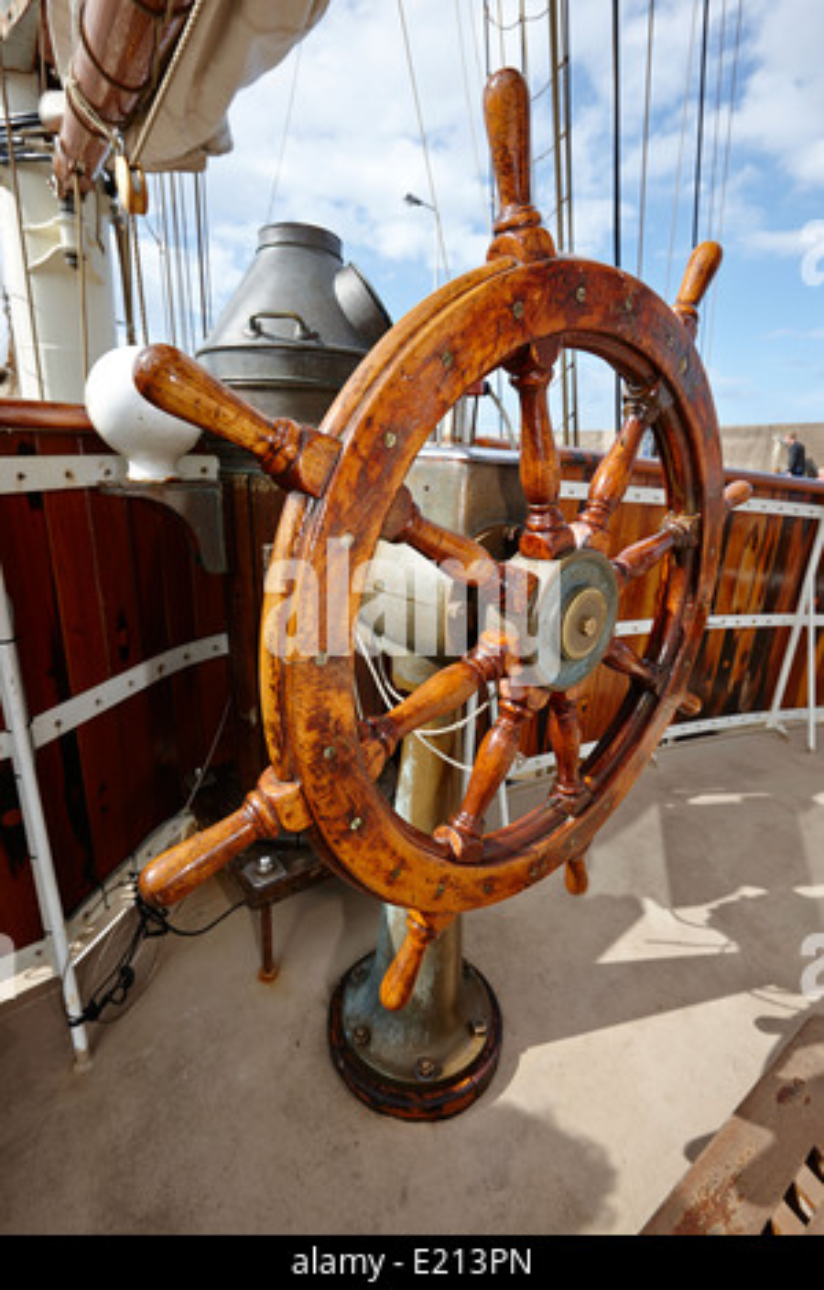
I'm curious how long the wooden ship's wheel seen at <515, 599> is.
approximately 114 cm
